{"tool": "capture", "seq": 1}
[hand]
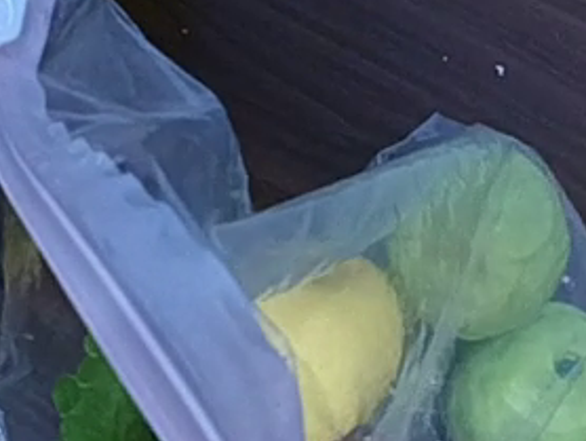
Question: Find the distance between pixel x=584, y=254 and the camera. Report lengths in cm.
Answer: 34.9cm

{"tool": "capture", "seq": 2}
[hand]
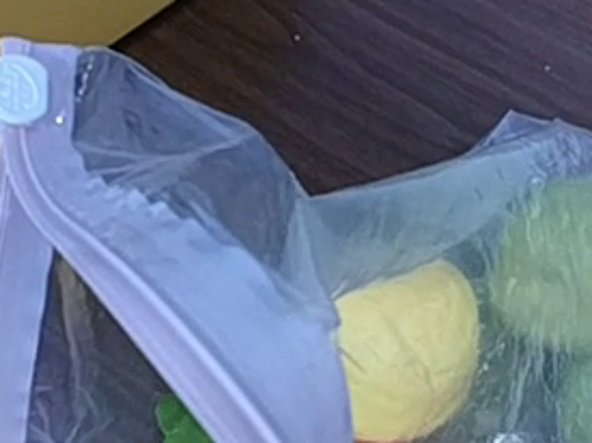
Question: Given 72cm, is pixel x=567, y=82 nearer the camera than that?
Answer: yes

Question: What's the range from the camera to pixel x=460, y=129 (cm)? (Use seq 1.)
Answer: 37.5cm

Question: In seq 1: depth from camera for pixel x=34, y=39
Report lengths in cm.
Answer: 13.1cm

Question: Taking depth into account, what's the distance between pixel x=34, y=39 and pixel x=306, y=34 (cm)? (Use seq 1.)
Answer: 28.1cm

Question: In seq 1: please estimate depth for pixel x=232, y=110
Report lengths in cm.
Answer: 38.3cm

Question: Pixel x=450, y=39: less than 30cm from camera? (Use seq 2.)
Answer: no

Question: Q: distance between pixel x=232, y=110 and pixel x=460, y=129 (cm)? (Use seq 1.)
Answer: 12.3cm

